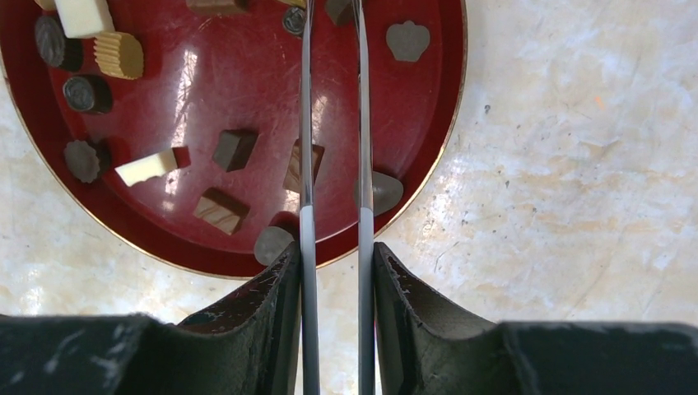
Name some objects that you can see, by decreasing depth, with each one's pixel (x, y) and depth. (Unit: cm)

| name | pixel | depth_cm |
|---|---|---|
| brown square chocolate | [222, 211] | 26.0 |
| dark chocolate | [86, 160] | 25.3 |
| brown square chocolate | [291, 182] | 25.0 |
| red round tray | [204, 76] | 25.0 |
| white chocolate | [157, 164] | 24.8 |
| dark chocolate | [91, 94] | 24.5 |
| dark chocolate | [58, 51] | 23.8 |
| dark chocolate | [234, 150] | 23.5 |
| dark chocolate | [294, 19] | 22.8 |
| caramel-colored ridged chocolate | [120, 55] | 22.6 |

